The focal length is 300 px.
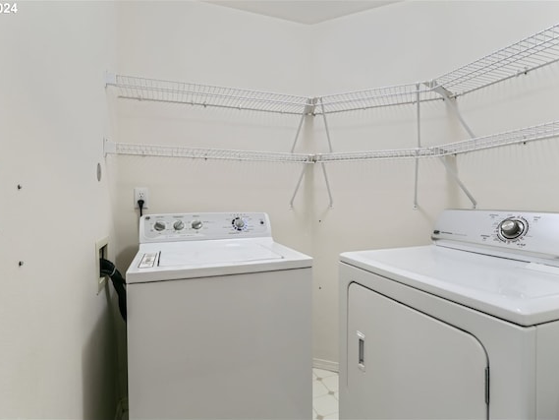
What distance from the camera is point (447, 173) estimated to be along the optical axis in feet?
6.03

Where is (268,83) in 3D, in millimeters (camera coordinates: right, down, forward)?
(-78, -939, 2255)

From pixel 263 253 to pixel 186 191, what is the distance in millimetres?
840

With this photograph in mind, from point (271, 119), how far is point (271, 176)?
428 mm

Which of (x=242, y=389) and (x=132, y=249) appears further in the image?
(x=132, y=249)

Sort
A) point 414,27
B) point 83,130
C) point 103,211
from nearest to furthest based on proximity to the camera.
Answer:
1. point 83,130
2. point 103,211
3. point 414,27

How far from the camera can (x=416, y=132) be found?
1963 mm

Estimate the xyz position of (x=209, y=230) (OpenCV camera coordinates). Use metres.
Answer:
(-0.43, 0.13, 1.89)

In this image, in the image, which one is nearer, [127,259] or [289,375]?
[289,375]

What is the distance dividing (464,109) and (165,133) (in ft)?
6.12

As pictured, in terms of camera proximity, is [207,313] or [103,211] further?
[103,211]

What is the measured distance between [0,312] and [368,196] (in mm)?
1945

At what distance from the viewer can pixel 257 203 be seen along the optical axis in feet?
7.37

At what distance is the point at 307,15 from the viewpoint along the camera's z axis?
2.24 meters

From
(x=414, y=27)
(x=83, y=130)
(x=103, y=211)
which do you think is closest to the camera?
(x=83, y=130)

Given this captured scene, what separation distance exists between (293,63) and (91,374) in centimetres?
227

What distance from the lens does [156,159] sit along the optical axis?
201 cm

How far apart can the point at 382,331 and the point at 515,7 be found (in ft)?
5.78

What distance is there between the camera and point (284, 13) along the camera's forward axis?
2218 millimetres

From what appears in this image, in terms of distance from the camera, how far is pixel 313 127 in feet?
7.71

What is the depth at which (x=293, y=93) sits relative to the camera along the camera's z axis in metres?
2.32

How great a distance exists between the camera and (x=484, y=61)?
156cm

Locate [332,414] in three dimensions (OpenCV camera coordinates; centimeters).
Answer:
(32, 123, 182)
